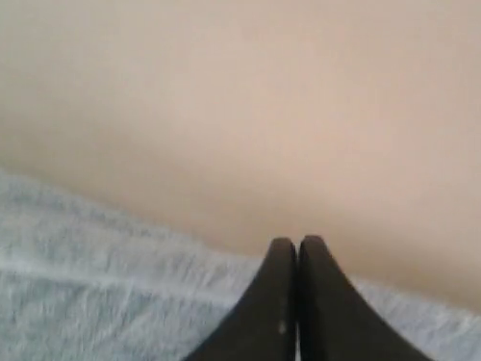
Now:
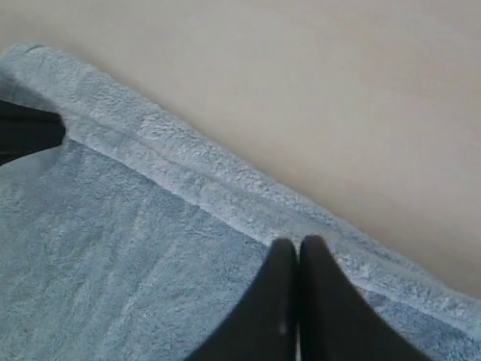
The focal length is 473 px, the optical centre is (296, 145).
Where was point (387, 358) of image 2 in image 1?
on the gripper
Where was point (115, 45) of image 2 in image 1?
out of view
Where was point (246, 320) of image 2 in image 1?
on the gripper
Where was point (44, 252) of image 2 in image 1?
out of view
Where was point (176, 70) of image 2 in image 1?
out of view
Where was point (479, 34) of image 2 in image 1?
out of view
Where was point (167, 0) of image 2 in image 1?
out of view
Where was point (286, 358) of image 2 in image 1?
on the gripper
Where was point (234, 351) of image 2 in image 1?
on the gripper
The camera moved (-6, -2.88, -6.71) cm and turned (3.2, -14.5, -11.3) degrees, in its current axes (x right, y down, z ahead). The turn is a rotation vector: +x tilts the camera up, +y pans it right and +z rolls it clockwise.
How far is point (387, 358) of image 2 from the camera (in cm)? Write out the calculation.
In image 1: it moves with the camera, so can't triangulate
Depth by eye ≈ 6.9 cm
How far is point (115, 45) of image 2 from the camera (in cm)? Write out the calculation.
In image 1: out of view, so can't triangulate
Depth by eye ≈ 39.9 cm
